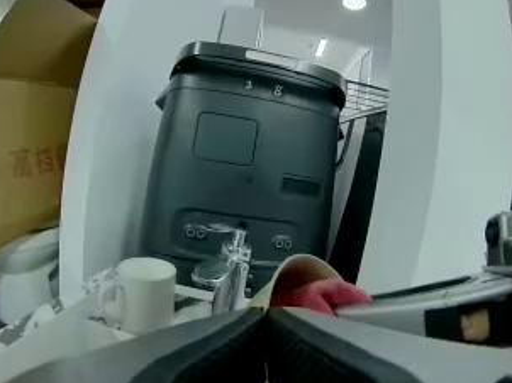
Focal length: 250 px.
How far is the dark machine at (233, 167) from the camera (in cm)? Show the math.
True span ≈ 50.3 cm
Edge pixels: (155, 157), (332, 180)
Span in the image = sqrt((332 - 155)^2 + (180 - 157)^2) = 178 px
Distance = focal length * true span / span in the image = 250 * 50.3 / 178 = 70.6 cm
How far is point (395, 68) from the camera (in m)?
0.60
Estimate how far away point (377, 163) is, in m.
0.90
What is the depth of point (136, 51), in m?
0.73
